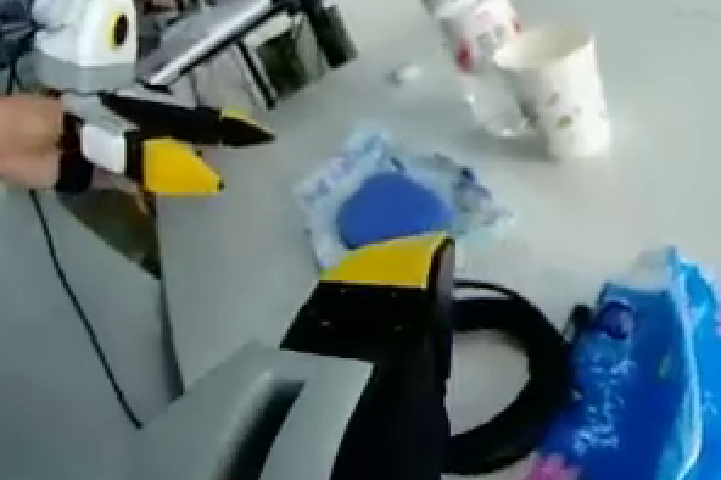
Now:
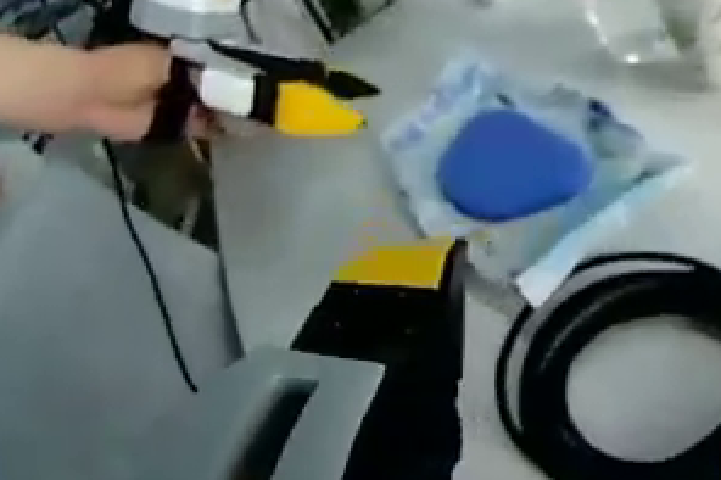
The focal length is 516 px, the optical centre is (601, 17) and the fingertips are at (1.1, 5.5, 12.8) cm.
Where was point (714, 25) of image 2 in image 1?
[550, 107]
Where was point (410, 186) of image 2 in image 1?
[315, 230]
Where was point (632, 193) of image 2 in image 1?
[465, 235]
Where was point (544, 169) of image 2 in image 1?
[416, 219]
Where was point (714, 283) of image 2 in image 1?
[521, 307]
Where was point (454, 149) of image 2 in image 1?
[351, 202]
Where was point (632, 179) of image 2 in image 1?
[474, 227]
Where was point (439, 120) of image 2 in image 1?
[345, 178]
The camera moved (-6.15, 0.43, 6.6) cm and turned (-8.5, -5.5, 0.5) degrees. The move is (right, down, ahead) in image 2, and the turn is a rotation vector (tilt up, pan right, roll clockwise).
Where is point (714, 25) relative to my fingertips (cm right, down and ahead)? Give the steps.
Match in image 1: (550, 107)
Lens distortion: small
With the camera's turn undone = (550, 107) rotated by (8.5, 5.5, -0.5) degrees = (601, 29)
Parallax in x = 601 - 714 = -113 px
Pixels from centre = 601 - 601 = 0 px
Depth = (focal length · move right - pixels from centre · move ahead) / parallax = (516 · (-6.15) - 0 · 6.6) / (-113) = (-3173.4 - 0) / (-113) = -3173.4 / (-113) = 28.1 cm
Right of the camera ≈ 6.3 cm
Down from the camera ≈ 0.5 cm
Offset = (right, down, depth) - fingertips = (6.3, 0.5, 28.1) - (1.1, 5.5, 12.8) = (5.2, -5.0, 15.3) cm
Between the fingers? no
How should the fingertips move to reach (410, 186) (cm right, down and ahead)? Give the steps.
Match in image 1: (315, 230)
Lens distortion: too large to triangulate
Estimated depth ≈ 28.8 cm
Right of the camera ≈ -11.7 cm
Down from the camera ≈ 10.3 cm
Offset = (right, down, depth) - fingertips = (-11.7, 10.3, 28.8) - (1.1, 5.5, 12.8) = (-12.8, 4.8, 16.0) cm
Between the fingers? no
